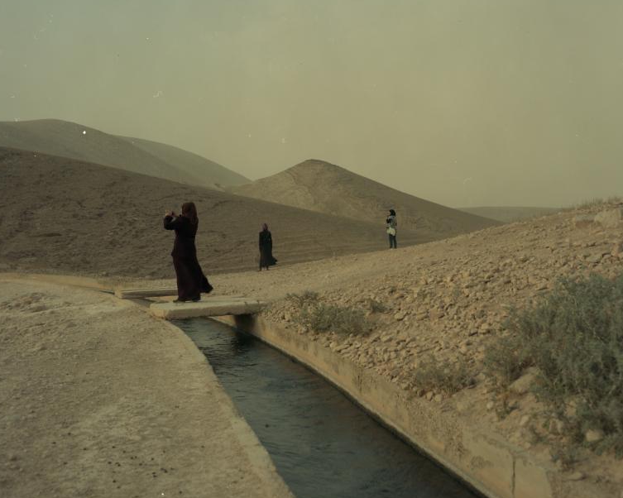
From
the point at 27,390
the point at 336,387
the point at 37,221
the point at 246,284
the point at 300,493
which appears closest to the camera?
the point at 300,493

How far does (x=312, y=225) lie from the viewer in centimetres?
3139

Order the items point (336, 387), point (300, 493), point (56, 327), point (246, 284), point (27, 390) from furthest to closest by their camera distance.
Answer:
1. point (246, 284)
2. point (56, 327)
3. point (336, 387)
4. point (27, 390)
5. point (300, 493)

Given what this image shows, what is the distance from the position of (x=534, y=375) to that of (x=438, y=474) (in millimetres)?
1133

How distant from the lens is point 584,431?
13.3 feet

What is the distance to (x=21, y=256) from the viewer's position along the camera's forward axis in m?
23.8

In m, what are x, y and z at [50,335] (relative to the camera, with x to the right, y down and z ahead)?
(-3.62, 1.20, 8.43)

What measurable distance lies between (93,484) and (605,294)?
171 inches

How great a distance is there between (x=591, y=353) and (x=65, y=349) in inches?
237

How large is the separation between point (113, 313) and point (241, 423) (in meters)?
6.20

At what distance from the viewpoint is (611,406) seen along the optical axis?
3.94 metres

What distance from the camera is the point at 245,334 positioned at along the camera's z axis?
1082 centimetres

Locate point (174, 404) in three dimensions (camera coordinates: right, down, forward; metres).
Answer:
(-1.20, 1.36, 5.35)

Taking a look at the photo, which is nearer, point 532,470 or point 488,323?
point 532,470

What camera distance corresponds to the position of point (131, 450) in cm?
435

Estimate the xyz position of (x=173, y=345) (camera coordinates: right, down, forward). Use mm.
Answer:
(-1783, 1244, 7864)

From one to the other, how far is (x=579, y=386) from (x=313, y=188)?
176 feet

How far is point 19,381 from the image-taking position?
606 cm

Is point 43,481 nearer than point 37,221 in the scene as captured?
Yes

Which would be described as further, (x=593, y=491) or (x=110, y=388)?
(x=110, y=388)

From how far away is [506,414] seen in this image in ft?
15.7

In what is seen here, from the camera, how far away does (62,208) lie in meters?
29.0

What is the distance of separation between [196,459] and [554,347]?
2945 millimetres
